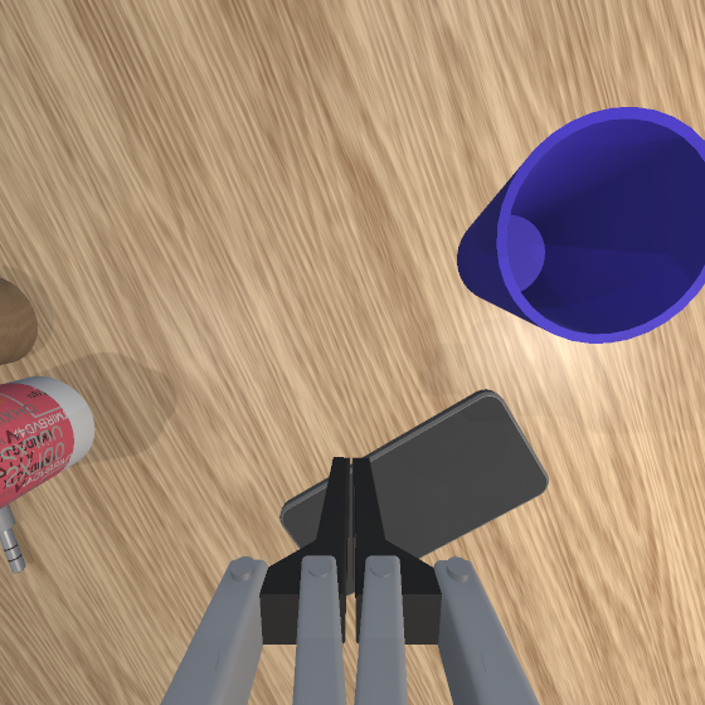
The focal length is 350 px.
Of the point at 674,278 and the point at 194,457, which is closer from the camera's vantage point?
the point at 674,278

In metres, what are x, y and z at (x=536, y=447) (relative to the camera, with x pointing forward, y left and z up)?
(0.199, -0.106, -0.055)

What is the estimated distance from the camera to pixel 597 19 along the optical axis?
0.16 metres

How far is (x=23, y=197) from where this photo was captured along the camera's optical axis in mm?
182

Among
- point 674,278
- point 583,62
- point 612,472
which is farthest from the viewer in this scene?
point 612,472

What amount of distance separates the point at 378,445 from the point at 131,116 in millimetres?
215

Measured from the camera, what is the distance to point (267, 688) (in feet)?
0.77

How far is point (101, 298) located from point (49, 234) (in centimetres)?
4.1

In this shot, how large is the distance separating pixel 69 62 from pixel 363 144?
0.15 metres

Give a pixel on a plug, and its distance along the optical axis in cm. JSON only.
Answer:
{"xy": [10, 540], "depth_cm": 21.2}

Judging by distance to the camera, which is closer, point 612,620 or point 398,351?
point 398,351

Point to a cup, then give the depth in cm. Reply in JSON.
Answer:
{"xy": [596, 228], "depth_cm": 14.2}

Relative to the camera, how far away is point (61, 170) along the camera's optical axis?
179 millimetres

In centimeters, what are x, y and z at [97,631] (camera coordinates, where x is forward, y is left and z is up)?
(23.0, 16.9, -18.5)

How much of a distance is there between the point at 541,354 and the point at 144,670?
1.078 feet

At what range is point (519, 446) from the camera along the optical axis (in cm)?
19.1

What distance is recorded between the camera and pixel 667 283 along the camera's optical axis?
0.11 meters

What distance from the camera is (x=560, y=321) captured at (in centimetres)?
12.4

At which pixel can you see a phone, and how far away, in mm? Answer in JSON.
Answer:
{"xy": [438, 479], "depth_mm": 196}

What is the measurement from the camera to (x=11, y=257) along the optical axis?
0.615ft
